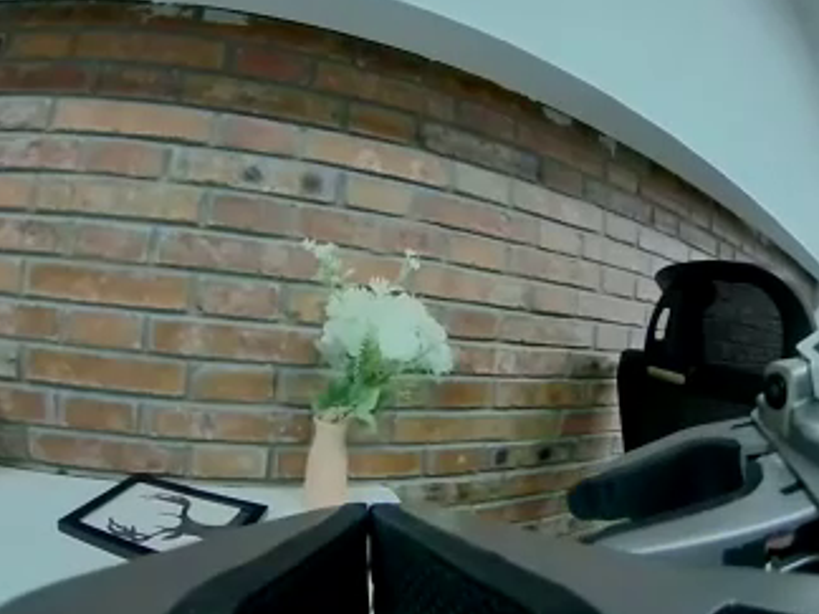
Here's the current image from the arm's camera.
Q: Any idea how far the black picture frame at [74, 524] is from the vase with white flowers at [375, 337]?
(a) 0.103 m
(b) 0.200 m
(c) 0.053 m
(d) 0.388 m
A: d
